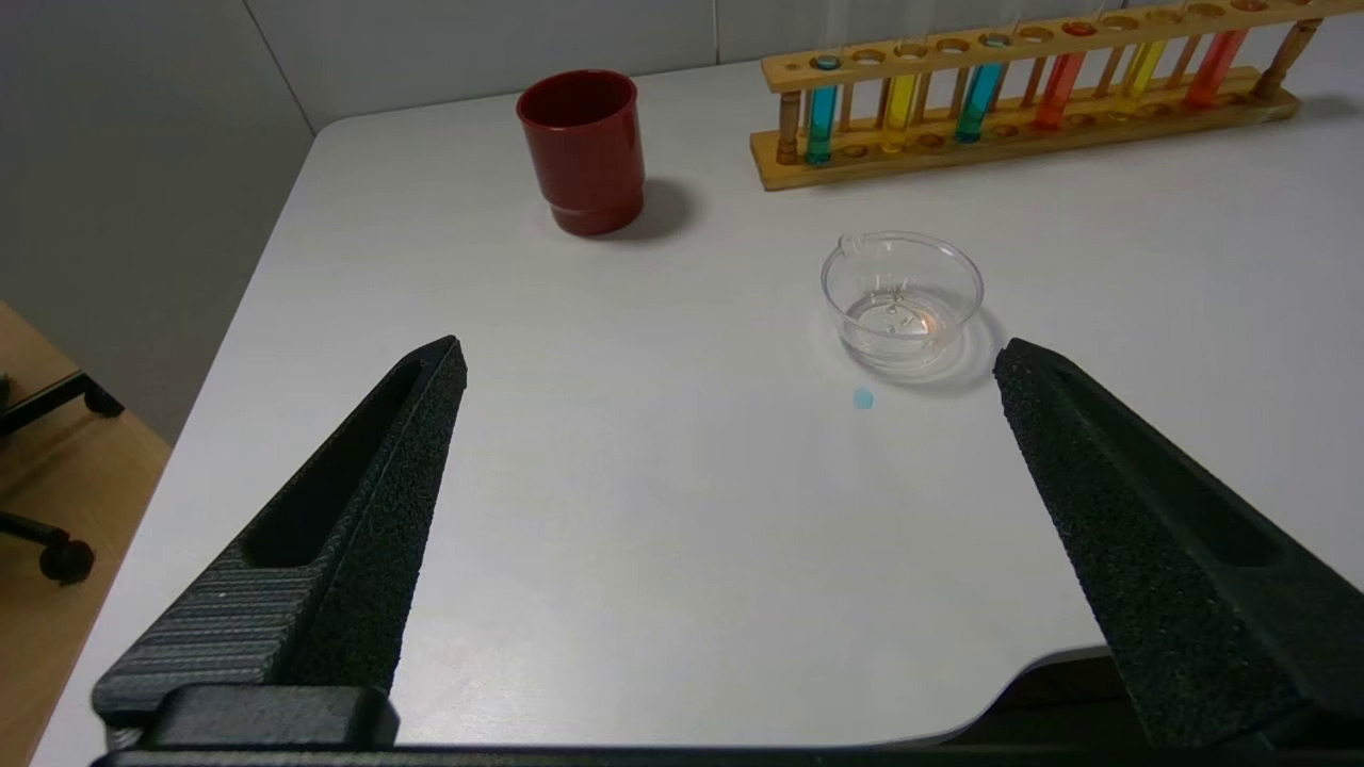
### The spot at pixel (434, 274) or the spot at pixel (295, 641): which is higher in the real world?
spot at pixel (295, 641)

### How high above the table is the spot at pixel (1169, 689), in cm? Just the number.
23

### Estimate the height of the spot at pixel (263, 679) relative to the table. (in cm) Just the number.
25

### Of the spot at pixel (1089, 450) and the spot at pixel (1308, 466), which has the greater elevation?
spot at pixel (1089, 450)

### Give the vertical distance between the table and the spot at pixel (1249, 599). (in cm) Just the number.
24

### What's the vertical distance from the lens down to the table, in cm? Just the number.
31

